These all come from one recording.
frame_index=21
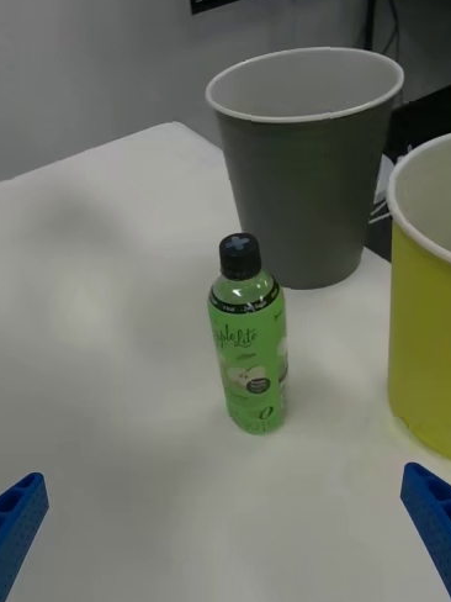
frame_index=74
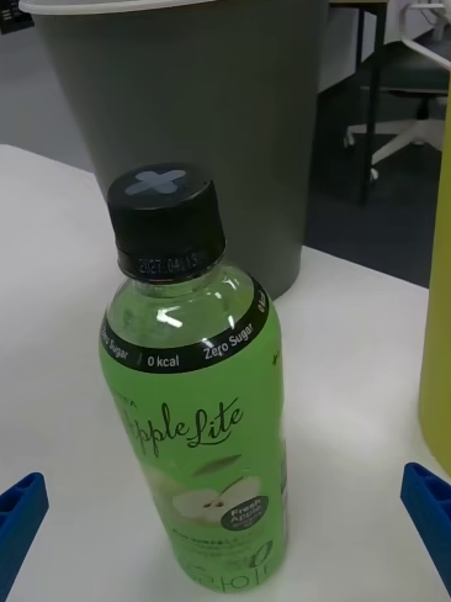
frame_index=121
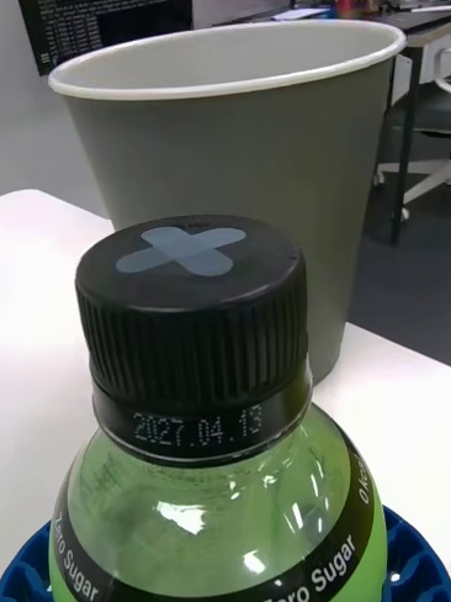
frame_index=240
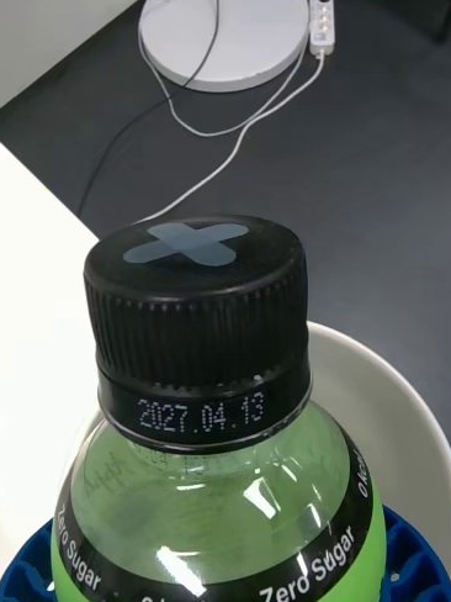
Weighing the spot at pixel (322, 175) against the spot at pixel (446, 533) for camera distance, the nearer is the spot at pixel (446, 533).
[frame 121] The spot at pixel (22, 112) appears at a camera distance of 158.2cm.
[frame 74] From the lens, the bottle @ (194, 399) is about 14.2cm away.
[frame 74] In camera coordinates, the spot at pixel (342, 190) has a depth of 215.2cm.
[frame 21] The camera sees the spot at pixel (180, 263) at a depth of 70.6cm.
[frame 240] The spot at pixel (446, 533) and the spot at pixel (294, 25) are 174.3cm apart.
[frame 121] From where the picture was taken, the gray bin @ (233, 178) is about 24.7cm away.
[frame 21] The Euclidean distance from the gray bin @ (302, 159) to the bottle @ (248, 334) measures 21.0cm.
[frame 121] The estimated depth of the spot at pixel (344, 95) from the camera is 23.7cm.
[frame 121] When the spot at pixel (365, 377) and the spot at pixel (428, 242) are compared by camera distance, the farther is the spot at pixel (428, 242).
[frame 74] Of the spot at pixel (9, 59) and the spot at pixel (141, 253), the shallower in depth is the spot at pixel (141, 253).
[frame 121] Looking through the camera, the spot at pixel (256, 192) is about 25.3cm away.
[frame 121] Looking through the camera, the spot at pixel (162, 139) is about 24.0cm away.
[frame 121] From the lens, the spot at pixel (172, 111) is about 22.7cm away.
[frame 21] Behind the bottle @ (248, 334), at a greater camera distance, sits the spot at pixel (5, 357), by 21.7cm.
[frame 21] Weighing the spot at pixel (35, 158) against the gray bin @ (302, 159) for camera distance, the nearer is the gray bin @ (302, 159).
